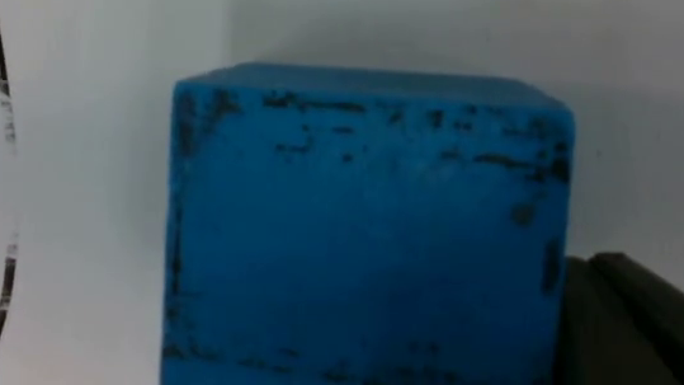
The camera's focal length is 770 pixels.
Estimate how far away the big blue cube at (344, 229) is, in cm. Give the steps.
Real size ≈ 5.0 cm
Edges: (167, 222), (565, 239)
Size in the image = sqrt((565 - 167)^2 + (239 - 222)^2) = 398 px
Depth = focal length * real size / size in the image = 770 * 5.0 / 398 = 9.7 cm
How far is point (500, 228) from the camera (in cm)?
9.4
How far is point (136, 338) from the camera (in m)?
0.159
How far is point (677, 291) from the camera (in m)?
0.104
